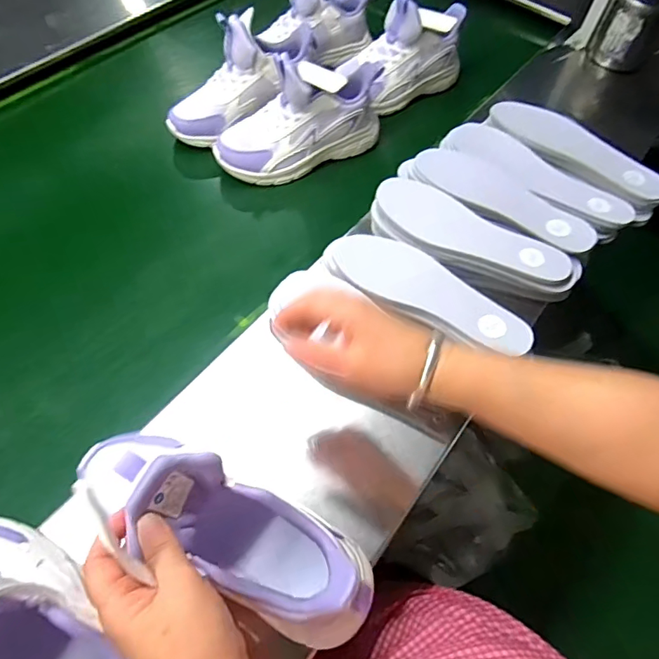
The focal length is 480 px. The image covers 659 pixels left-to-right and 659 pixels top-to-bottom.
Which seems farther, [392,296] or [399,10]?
[399,10]

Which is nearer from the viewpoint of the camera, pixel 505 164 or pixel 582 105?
pixel 505 164

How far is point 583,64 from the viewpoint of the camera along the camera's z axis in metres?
0.855

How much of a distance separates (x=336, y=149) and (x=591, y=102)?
52.4 centimetres

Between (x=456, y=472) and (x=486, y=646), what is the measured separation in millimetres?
692

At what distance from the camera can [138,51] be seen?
0.838 meters

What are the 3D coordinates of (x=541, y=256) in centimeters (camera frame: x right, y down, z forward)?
(22.6, -7.7, 51.3)

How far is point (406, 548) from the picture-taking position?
1.016m

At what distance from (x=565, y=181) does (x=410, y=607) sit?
20.41 inches

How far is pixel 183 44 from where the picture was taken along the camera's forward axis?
34.94 inches

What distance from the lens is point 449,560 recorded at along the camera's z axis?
101.8 cm

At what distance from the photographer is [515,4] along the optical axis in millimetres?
989

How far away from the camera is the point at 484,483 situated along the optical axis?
1033mm

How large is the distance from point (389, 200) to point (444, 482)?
0.721 m

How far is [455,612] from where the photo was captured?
0.435 m

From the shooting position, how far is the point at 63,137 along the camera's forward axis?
796mm

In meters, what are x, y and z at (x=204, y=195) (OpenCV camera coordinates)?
(-0.167, -0.178, 0.642)

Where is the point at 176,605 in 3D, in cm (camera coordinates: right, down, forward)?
(-8.1, 14.7, 25.7)

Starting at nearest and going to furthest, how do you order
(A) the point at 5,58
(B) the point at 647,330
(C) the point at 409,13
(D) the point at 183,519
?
(D) the point at 183,519
(C) the point at 409,13
(A) the point at 5,58
(B) the point at 647,330

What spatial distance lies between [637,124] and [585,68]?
19.8cm

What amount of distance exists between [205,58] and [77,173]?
39.2 cm

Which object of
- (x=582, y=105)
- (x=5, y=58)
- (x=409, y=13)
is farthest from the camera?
(x=582, y=105)

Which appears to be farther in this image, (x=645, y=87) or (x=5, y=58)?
(x=645, y=87)
